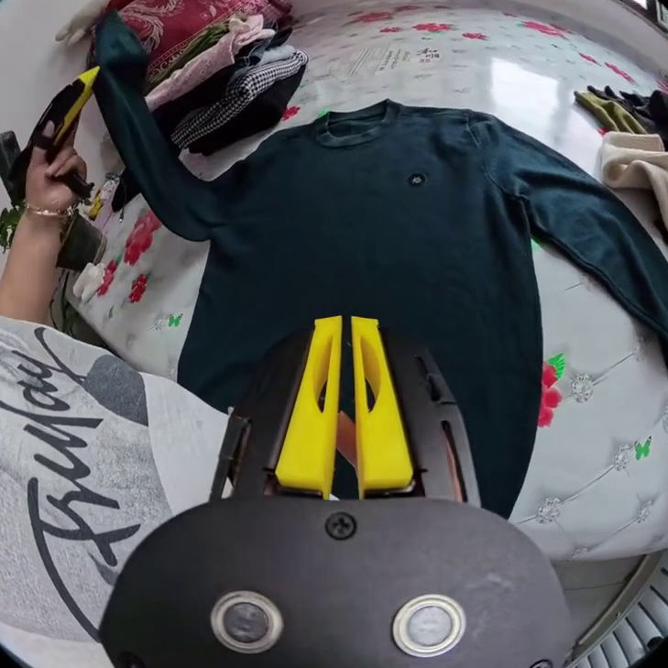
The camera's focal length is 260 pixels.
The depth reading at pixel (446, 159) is 0.365 m.
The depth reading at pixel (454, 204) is 0.345 m.
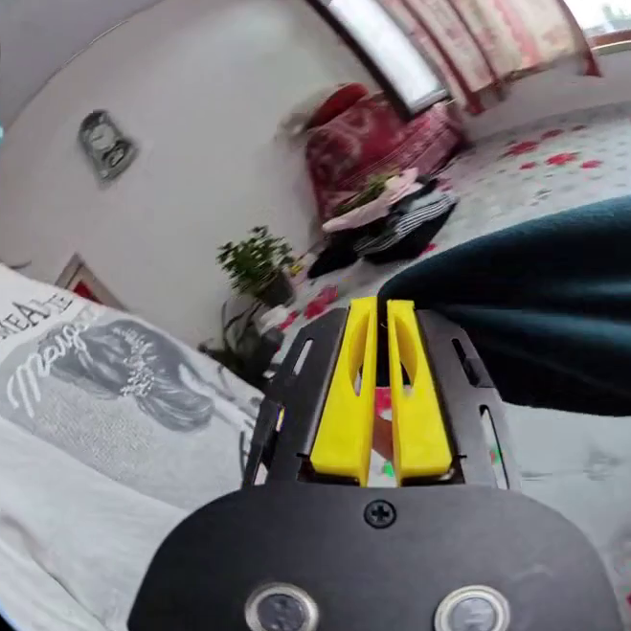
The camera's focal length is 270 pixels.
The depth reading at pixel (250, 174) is 1.884 m.
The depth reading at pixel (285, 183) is 1.972 m.
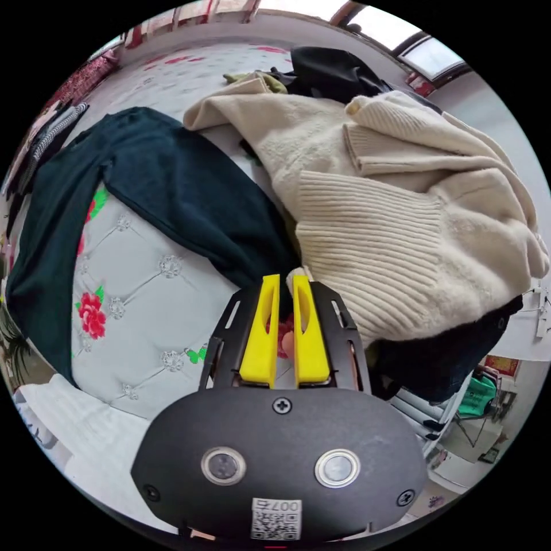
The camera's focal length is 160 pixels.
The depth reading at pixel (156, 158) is 0.225 m.
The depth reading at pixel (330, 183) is 0.184 m.
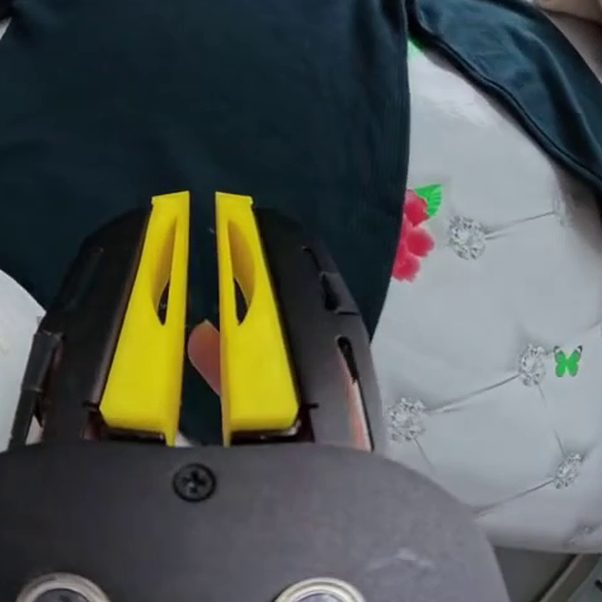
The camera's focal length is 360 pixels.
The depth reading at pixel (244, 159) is 0.311 m.
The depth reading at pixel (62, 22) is 0.302 m.
